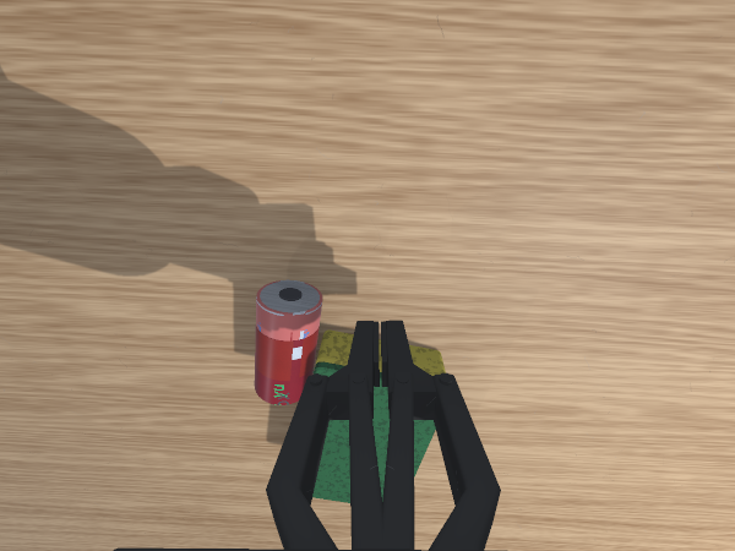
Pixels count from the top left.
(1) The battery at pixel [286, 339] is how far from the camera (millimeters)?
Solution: Around 156 mm.
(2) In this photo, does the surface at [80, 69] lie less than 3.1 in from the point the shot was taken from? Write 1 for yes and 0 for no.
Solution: 0
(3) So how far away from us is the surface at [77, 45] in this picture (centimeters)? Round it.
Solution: Around 13 cm.
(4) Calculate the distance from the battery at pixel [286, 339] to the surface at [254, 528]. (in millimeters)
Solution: Around 253 mm.
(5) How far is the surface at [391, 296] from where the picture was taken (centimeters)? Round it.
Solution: Around 18 cm.
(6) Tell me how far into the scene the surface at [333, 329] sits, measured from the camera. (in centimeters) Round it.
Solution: Around 19 cm.
